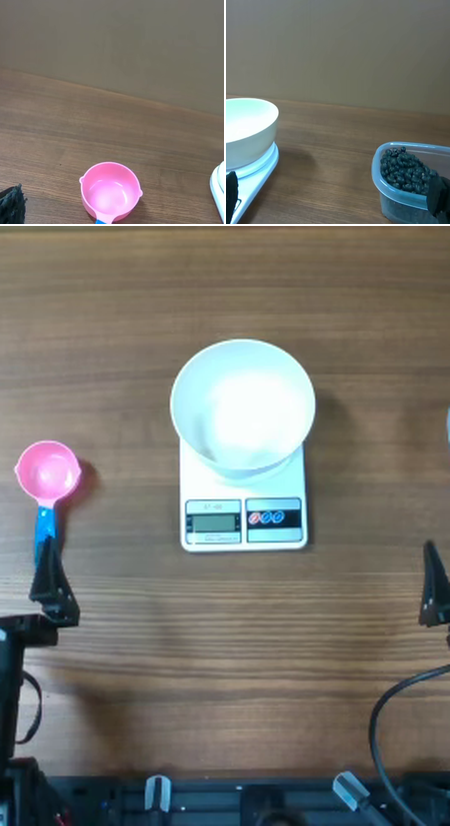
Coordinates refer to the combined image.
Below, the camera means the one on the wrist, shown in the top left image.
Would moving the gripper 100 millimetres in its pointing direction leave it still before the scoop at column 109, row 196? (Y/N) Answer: Y.
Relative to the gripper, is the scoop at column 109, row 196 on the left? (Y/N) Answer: Y.
